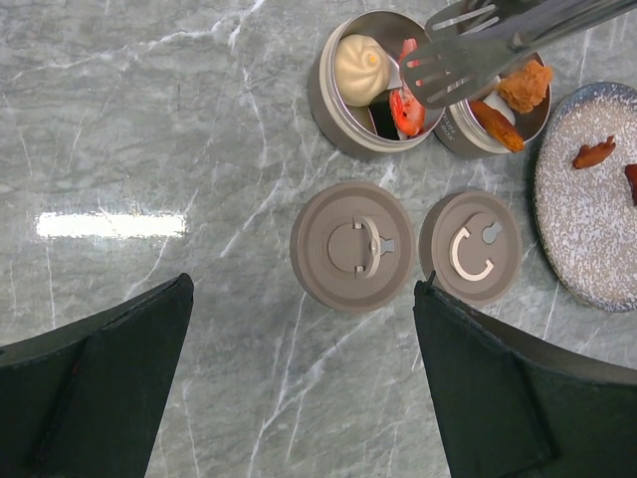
Query: With 10 centimetres more along my pointing direction, would I still be short of the round stoneware plate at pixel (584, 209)?
Result: Yep.
